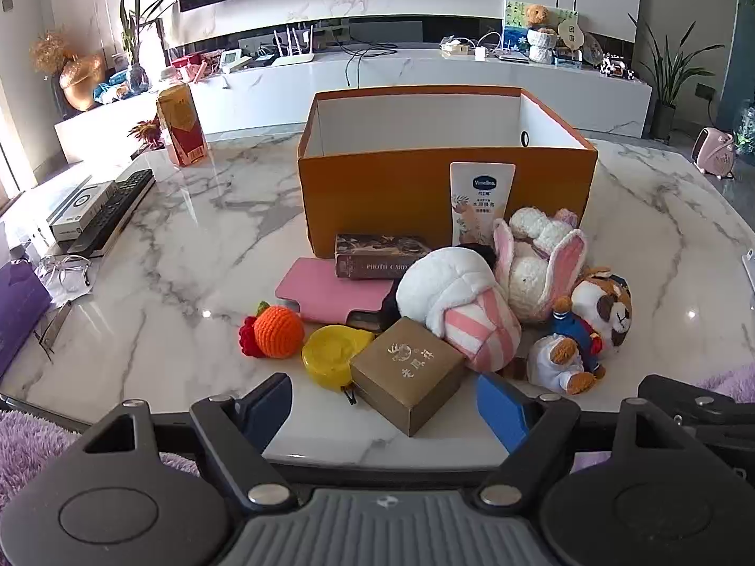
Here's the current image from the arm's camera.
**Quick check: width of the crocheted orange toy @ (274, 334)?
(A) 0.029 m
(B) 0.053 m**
(B)

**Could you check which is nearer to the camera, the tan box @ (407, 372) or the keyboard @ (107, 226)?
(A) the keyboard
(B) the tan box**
(B)

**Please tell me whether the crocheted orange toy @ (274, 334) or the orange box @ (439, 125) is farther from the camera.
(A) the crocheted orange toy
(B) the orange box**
(B)

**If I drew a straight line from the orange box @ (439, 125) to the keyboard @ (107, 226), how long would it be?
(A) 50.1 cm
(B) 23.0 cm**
(A)

